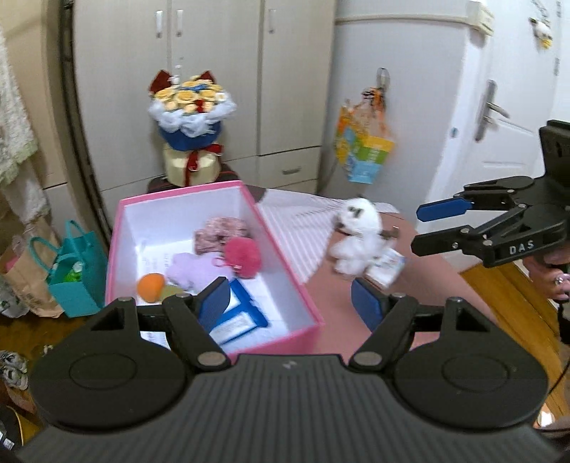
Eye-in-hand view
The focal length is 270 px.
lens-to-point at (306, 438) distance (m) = 0.04
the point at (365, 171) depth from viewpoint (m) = 0.90
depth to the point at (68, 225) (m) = 0.68
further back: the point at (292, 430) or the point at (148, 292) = point at (148, 292)
